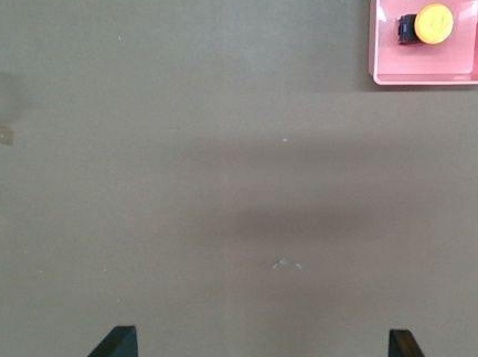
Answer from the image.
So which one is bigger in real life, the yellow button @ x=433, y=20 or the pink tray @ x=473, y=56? pink tray
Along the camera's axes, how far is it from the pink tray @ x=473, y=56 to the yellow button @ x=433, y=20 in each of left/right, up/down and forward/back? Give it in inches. 3.0 left, then 0.4 up, then 3.4 back
